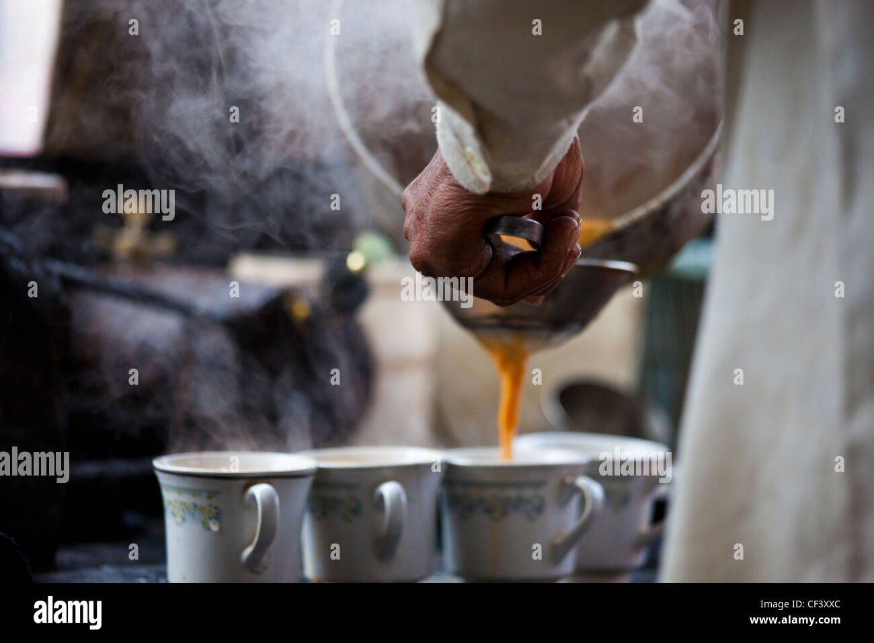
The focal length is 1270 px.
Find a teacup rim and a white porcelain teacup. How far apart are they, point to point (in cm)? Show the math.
Teacup rim: pixel (283, 471), depth ≈ 62.0 cm
White porcelain teacup: pixel (234, 514), depth ≈ 60.9 cm
Offset in the image plane ≈ 3.0 cm
Depth offset = 62.0 − 60.9 = 1.1 cm
Total distance = √(offset in the image plane² + depth offset²) = √(3.0² + 1.1²) = 3.2 cm
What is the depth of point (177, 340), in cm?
88.4
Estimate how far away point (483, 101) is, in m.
0.458
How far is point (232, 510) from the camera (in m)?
0.609
